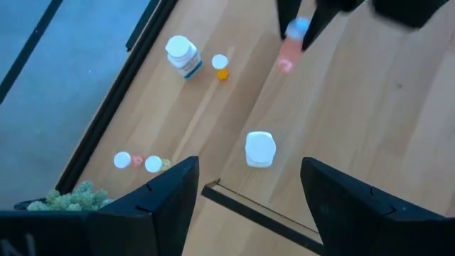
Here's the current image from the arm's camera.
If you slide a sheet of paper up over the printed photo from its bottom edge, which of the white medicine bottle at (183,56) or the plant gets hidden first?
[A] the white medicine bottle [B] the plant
[B] the plant
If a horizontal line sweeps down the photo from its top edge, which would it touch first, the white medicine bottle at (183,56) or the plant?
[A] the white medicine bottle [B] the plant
[A] the white medicine bottle
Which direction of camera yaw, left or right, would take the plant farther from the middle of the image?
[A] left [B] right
[B] right
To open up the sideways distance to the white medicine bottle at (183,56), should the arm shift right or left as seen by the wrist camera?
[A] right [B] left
[A] right
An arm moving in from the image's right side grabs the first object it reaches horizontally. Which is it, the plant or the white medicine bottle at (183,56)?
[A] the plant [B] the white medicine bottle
[B] the white medicine bottle
